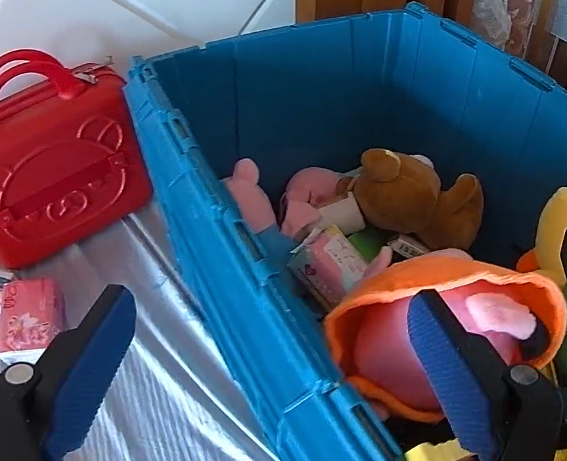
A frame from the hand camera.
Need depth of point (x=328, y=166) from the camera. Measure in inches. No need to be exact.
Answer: 23 inches.
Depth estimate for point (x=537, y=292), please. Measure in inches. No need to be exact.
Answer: 7 inches.
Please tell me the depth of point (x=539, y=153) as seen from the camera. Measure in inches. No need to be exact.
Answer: 15 inches.
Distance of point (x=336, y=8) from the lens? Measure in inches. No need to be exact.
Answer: 25 inches.
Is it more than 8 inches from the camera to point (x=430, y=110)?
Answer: Yes.
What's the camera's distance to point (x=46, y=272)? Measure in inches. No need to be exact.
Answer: 21 inches.
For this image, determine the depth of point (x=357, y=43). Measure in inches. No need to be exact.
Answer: 19 inches.
